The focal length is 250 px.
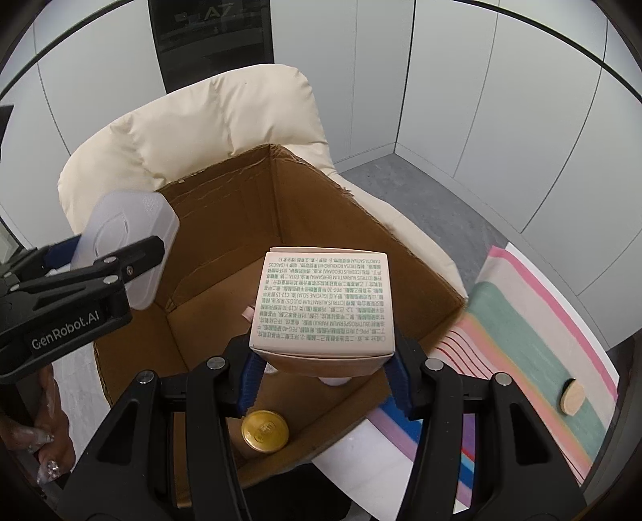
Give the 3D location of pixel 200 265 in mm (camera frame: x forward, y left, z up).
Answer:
(372, 202, -21)

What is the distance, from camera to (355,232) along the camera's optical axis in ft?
0.816

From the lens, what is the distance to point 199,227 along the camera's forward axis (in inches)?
12.66

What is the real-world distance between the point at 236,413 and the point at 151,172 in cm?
42.4

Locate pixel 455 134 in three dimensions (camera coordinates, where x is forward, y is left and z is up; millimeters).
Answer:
(997, -658, 592)

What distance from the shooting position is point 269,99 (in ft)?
1.206

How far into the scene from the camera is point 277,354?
0.078m

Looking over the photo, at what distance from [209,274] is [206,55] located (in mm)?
671

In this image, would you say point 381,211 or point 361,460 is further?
point 381,211

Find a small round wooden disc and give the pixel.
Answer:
[574,397]

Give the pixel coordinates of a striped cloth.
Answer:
[534,341]

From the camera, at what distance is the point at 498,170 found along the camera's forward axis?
89.1 centimetres

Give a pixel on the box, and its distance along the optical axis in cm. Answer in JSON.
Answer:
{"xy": [321, 192], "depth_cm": 26.4}

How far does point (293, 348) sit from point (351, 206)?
17.8 cm

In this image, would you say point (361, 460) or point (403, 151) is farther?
point (403, 151)

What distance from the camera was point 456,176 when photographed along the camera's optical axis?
44.42 inches

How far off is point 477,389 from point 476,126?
4.009 ft

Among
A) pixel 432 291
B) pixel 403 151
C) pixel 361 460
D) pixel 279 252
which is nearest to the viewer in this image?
pixel 279 252

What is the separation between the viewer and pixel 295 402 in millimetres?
301

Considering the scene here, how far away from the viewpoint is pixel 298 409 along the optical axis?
29.6cm
